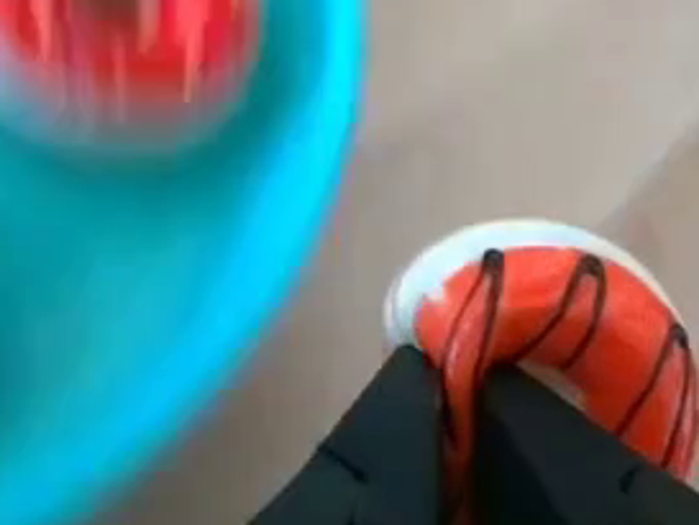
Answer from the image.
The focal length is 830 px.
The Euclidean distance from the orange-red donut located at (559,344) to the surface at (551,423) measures 2 centimeters.
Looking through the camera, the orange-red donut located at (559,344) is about 10 centimeters away.
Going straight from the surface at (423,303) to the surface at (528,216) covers 8 centimeters.
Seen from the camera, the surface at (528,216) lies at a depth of 18 centimeters.
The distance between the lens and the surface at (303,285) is 15 centimeters.
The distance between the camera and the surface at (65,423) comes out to 12 centimeters.
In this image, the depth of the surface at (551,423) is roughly 8 centimeters.
